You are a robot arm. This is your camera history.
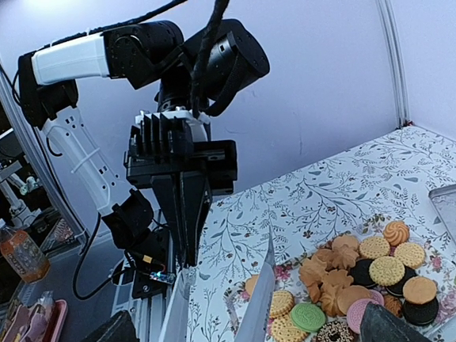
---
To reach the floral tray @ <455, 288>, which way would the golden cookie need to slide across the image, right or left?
right

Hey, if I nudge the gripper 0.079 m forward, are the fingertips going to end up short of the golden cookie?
yes

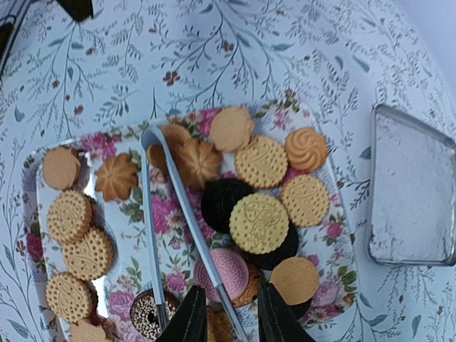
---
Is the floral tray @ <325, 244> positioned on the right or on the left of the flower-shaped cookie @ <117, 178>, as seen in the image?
right

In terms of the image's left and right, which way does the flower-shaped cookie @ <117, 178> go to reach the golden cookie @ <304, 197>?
right

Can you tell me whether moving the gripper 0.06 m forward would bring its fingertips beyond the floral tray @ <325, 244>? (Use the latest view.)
no

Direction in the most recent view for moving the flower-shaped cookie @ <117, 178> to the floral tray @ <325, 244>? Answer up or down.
down

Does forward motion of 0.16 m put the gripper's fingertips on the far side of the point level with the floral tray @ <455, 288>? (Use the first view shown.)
yes

